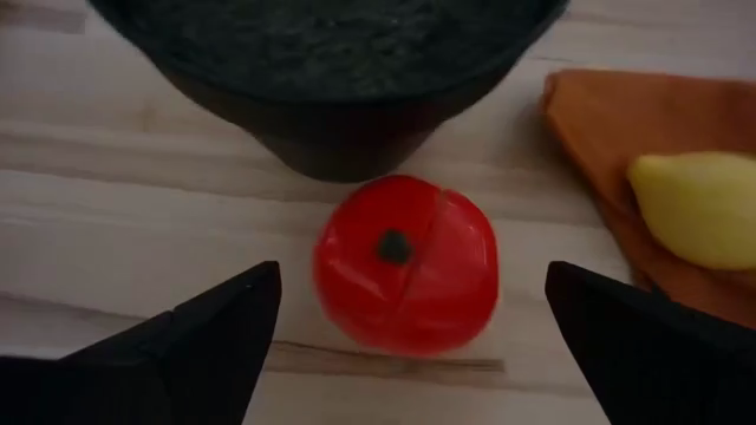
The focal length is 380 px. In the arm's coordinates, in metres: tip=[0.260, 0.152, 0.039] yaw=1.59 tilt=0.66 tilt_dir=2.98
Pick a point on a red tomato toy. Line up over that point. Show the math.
Red tomato toy: pixel (405, 265)
Going straight down, the gripper lands at: (415, 283)
Gap right in the image ≈ -0.004 m
Gap up in the image ≈ 0.004 m
Image right, in the arm's axes = (cos(yaw), sin(yaw)) = (cos(1.59), sin(1.59)) = (-0.019, 1.000)
Image up, in the arm's axes = (-sin(yaw), cos(yaw)) = (-1.000, -0.019)
Move = gap right × image right + gap up × image up = -0.004 × (-0.019, 1.000) + 0.004 × (-1.000, -0.019) = (-0.004, -0.004) m
New position = tip + move = (0.260, 0.152) + (-0.004, -0.004) = (0.256, 0.148) m
Distance to move = √((-0.004)² + (-0.004)²) = 0.006 m
Lined up before the move (within 0.02 m)? 0.006 < 0.02, so yes
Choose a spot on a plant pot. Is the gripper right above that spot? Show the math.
Plant pot: pixel (331, 71)
Going straight down, the gripper lands at: (415, 283)
Gap right in the image ≈ -0.026 m
Gap up in the image ≈ 0.045 m
Image right, in the arm's axes = (cos(yaw), sin(yaw)) = (cos(1.59), sin(1.59)) = (-0.019, 1.000)
Image up, in the arm's axes = (-sin(yaw), cos(yaw)) = (-1.000, -0.019)
Move = gap right × image right + gap up × image up = -0.026 × (-0.019, 1.000) + 0.045 × (-1.000, -0.019) = (-0.045, -0.027) m
New position = tip + move = (0.260, 0.152) + (-0.045, -0.027) = (0.215, 0.125) m
Distance to move = √((-0.045)² + (-0.027)²) = 0.052 m
Lined up (within 0.02 m)? 0.052 ≥ 0.02, so no
